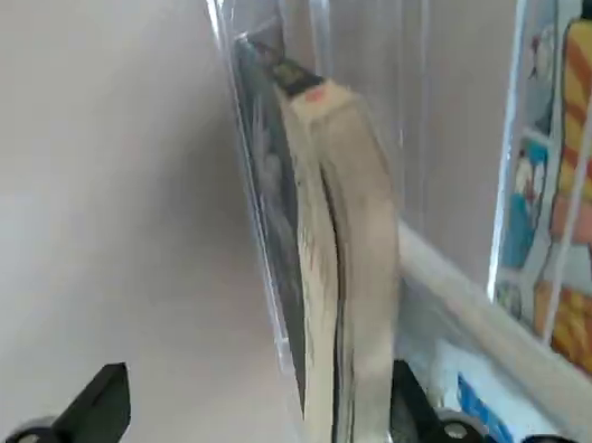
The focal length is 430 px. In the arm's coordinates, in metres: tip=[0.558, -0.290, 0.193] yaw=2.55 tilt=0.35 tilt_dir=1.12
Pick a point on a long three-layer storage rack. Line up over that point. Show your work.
Long three-layer storage rack: pixel (452, 276)
Spot straight below the gripper: (259, 190)
Error right in the image ≈ 0.077 m
Error up in the image ≈ 0.018 m, after correcting for the viewing angle (in raw pixels, the point is below the landing spot)
Image right, in the arm's axes = (cos(yaw), sin(yaw)) = (cos(2.55), sin(2.55)) = (-0.830, 0.558)
Image up, in the arm's axes = (-sin(yaw), cos(yaw)) = (-0.558, -0.830)
Move = error right × image right + error up × image up = 0.077 × (-0.830, 0.558) + 0.018 × (-0.558, -0.830) = (-0.074, 0.028) m
New position = tip + move = (0.558, -0.290) + (-0.074, 0.028) = (0.484, -0.262) m
Distance to move = √((-0.074)² + 0.028²) = 0.079 m
Lined up already (within 0.02 m)? 0.079 ≥ 0.02, so no
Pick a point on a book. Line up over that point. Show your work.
Book: pixel (346, 232)
Spot straight below the gripper: (259, 190)
Error right in the image ≈ 0.022 m
Error up in the image ≈ 0.070 m, after correcting for the viewing angle (in raw pixels, the point is below the landing spot)
Image right, in the arm's axes = (cos(yaw), sin(yaw)) = (cos(2.55), sin(2.55)) = (-0.830, 0.558)
Image up, in the arm's axes = (-sin(yaw), cos(yaw)) = (-0.558, -0.830)
Move = error right × image right + error up × image up = 0.022 × (-0.830, 0.558) + 0.070 × (-0.558, -0.830) = (-0.057, -0.046) m
New position = tip + move = (0.558, -0.290) + (-0.057, -0.046) = (0.501, -0.336) m
Distance to move = √((-0.057)² + (-0.046)²) = 0.073 m
Lined up already (within 0.02 m)? 0.073 ≥ 0.02, so no
